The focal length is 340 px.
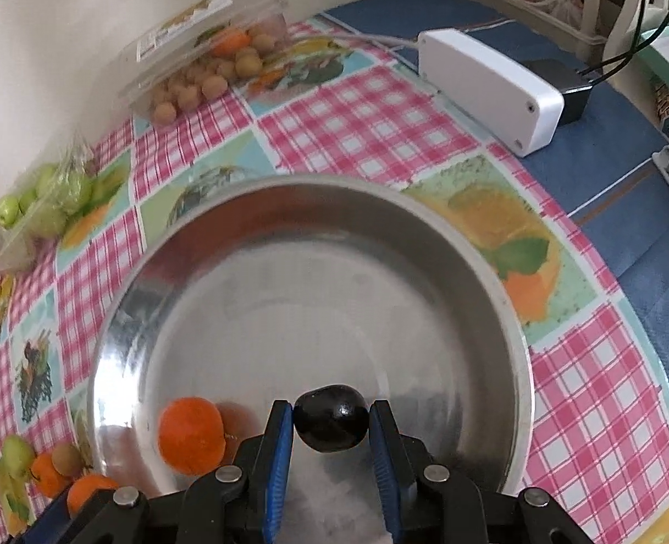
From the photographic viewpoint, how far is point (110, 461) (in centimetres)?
14.2

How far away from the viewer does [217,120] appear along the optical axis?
0.905ft

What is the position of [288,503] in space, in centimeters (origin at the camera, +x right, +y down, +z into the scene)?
(-2.3, 11.6, 14.1)

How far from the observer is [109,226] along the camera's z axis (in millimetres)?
259

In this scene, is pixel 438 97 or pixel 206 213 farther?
pixel 438 97

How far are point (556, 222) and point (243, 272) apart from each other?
0.629 ft

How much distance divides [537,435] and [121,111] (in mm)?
524

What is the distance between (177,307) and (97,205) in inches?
7.67

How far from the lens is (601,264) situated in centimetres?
15.2

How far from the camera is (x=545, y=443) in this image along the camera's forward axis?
0.405ft

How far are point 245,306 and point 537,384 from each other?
166 mm

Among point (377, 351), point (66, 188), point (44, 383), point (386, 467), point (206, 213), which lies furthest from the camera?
point (66, 188)

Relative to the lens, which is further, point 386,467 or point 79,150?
point 79,150

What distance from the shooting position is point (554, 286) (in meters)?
0.155

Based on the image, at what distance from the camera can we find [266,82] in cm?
28.8

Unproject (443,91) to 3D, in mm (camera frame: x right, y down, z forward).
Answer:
(84, -145, 228)

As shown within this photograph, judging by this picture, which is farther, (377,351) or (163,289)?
(163,289)

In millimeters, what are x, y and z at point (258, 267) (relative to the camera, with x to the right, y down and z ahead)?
(-45, -4, 198)

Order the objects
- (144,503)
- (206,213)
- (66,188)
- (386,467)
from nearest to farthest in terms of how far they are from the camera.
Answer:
(144,503)
(386,467)
(206,213)
(66,188)

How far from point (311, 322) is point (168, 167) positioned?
0.665 ft

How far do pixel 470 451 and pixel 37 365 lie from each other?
0.369 meters

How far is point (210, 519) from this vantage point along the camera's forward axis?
2.09 inches

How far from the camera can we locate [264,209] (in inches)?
7.49
